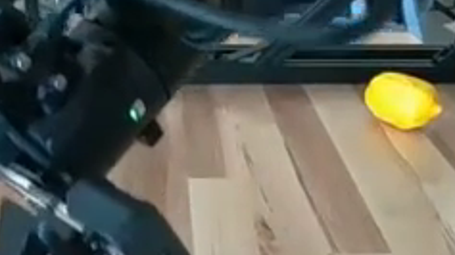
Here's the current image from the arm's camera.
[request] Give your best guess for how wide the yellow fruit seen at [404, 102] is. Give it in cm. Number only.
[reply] 4.3
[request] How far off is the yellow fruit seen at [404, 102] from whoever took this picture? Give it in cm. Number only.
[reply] 53.9
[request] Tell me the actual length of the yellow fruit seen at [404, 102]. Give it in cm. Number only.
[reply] 6.5
